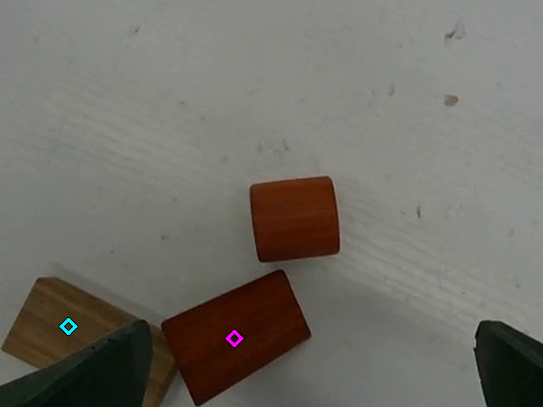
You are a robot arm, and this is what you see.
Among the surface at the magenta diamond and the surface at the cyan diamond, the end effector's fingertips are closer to the surface at the magenta diamond.
